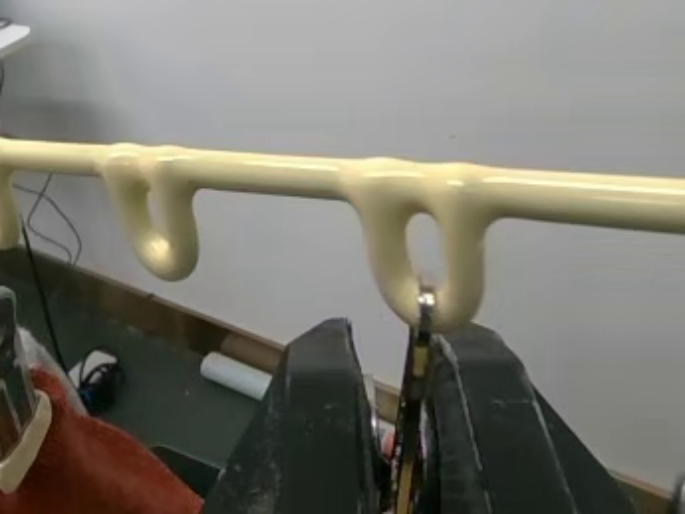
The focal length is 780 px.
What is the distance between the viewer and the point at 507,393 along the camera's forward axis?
0.079 meters

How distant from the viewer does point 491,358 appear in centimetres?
8.5

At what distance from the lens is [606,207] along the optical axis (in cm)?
7.6

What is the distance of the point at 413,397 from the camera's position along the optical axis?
84 mm

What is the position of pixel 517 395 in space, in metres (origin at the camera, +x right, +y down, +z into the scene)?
(0.018, 0.014, 0.079)

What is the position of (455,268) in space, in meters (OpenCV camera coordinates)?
(0.013, 0.001, 0.087)

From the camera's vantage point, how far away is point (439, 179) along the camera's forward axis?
88 mm

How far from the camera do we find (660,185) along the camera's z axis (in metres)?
0.073

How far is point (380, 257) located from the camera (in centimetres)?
9.1

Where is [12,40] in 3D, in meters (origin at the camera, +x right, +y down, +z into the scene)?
(-0.443, -0.291, 1.022)

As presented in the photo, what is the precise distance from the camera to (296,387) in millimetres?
78

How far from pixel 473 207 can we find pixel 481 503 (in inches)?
1.26

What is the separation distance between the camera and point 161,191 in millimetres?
98
